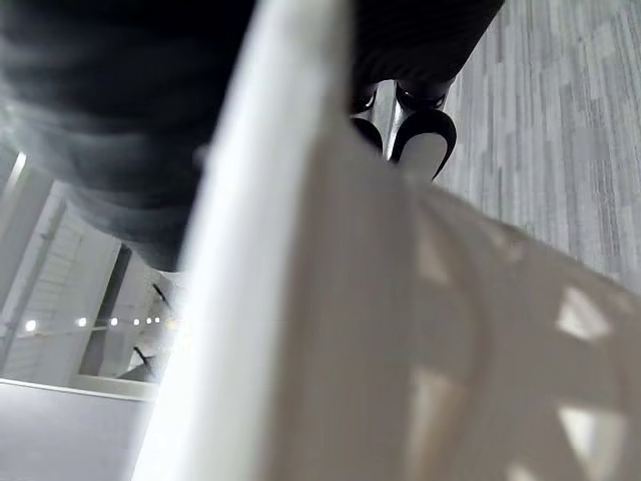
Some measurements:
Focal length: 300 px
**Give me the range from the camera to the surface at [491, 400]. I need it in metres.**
The camera is 0.097 metres from the surface at [491, 400].

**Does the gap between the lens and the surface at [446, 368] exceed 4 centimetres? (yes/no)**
yes

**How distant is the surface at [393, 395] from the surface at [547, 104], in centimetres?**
They're about 96.8 centimetres apart.

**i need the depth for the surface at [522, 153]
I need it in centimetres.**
Approximately 80.4 centimetres.

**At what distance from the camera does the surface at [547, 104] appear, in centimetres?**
The surface at [547, 104] sits about 76.2 centimetres away.

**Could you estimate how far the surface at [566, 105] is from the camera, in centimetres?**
The camera is 71.1 centimetres from the surface at [566, 105].

